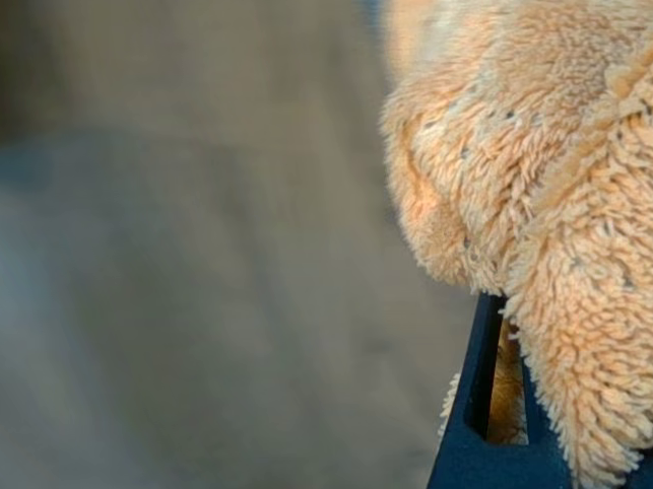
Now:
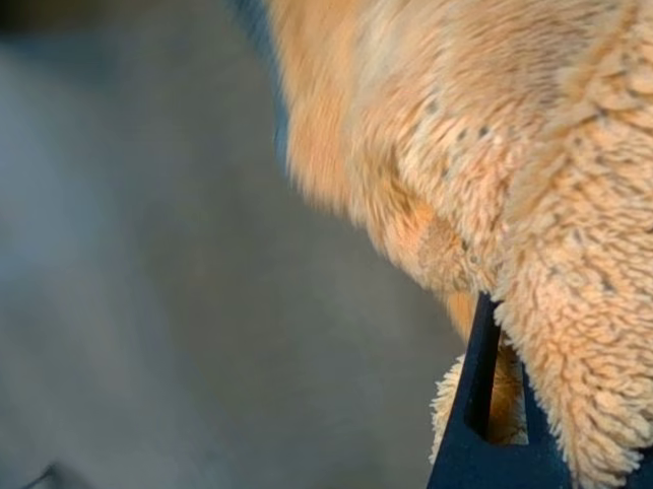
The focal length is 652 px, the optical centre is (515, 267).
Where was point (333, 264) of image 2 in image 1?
[213, 305]
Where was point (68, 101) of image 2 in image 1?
[11, 202]
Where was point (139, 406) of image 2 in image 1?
[87, 441]
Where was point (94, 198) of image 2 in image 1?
[36, 271]
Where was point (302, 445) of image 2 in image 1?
[217, 451]
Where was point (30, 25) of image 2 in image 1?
out of view
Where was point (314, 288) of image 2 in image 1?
[204, 324]
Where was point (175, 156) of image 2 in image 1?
[94, 238]
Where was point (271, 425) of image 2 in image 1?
[192, 438]
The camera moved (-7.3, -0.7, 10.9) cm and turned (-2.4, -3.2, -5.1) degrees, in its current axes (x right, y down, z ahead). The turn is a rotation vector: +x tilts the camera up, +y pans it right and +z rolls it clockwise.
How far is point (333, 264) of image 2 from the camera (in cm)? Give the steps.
Match in image 1: (213, 305)
Lens distortion: small
Corrected for the turn = (213, 305) rotated by (2.4, 3.2, 5.1) degrees = (255, 252)
Disparity in x = 255 - 333 = -78 px
Pixels from centre = 255 - 515 = -260 px
Depth = (focal length × move right - pixels from centre × move ahead) / disparity = (652 × (-7.3) - (-260) × 10.9) / (-78) = (-4759.6 - (-2834)) / (-78) = -1925.6 / (-78) = 24.7 cm
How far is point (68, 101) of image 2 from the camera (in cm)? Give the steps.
Match in image 1: (11, 202)
Lens distortion: too large to triangulate
Depth ≈ 28.1 cm
